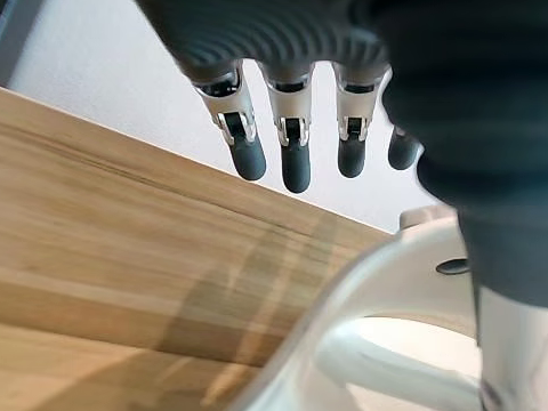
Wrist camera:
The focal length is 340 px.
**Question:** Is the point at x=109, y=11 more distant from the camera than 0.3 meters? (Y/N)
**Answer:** N.

